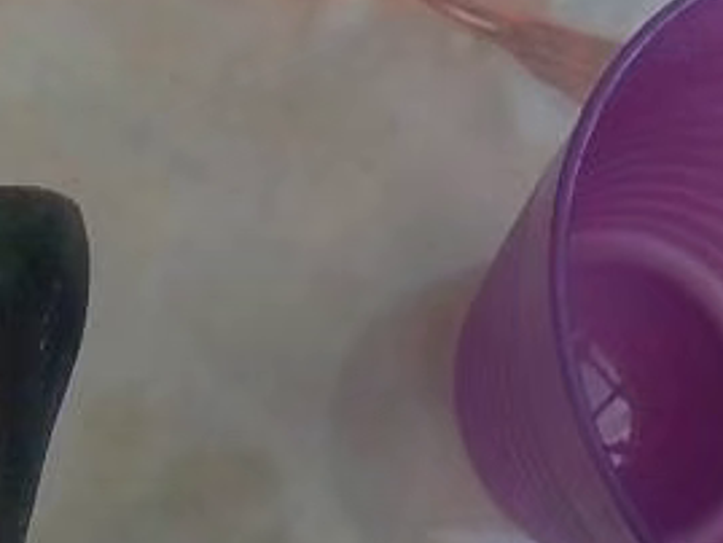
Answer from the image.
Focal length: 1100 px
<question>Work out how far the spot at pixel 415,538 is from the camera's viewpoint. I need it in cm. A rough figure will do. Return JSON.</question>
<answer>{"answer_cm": 17}</answer>
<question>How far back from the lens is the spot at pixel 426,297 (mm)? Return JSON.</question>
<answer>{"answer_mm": 177}</answer>
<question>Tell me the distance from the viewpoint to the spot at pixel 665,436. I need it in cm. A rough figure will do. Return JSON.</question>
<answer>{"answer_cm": 18}</answer>
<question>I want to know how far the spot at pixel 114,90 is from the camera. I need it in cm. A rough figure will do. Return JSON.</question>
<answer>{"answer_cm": 18}</answer>
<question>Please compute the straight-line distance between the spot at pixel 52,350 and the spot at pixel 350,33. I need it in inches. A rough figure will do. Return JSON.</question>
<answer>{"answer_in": 4}</answer>
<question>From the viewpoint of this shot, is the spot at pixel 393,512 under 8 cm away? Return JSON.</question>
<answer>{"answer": false}</answer>
